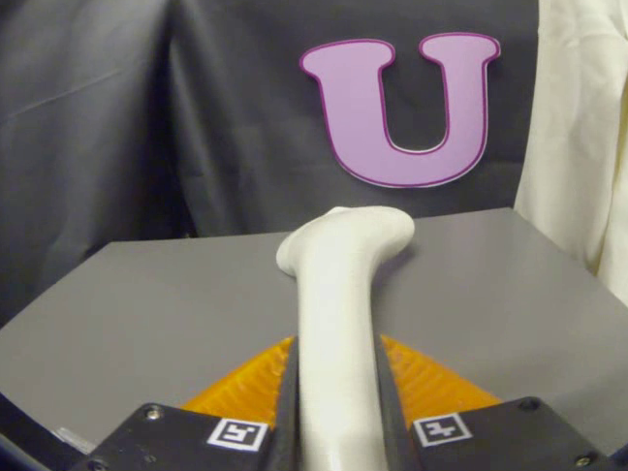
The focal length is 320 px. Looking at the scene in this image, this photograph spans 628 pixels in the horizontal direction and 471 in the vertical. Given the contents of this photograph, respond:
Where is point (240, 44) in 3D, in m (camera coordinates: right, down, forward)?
(-0.137, -0.374, 0.446)

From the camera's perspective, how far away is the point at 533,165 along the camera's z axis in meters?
0.212

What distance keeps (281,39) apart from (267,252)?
41.4 cm

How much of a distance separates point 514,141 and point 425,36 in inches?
9.46

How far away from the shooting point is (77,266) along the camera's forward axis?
31.9cm

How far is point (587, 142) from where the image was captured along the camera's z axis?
5.68 inches

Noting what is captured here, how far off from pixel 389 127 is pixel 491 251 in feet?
1.065

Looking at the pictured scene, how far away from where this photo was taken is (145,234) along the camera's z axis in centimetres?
45.0

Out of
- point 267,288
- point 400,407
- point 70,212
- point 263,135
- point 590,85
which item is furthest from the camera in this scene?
point 263,135

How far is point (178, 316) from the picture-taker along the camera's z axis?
21.1cm

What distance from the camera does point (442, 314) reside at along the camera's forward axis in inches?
6.80

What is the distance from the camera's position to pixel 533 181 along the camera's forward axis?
218mm

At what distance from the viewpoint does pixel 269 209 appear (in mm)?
594

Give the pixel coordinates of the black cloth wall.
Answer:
(35, 120)

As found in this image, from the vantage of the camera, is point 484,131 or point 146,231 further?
point 146,231

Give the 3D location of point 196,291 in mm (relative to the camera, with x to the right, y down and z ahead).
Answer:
(-96, 53, 243)

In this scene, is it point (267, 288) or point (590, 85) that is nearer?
point (590, 85)

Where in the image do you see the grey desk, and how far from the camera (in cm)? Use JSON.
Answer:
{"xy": [151, 315], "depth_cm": 21.5}

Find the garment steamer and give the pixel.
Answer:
[340,353]

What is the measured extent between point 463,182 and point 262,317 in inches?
16.90
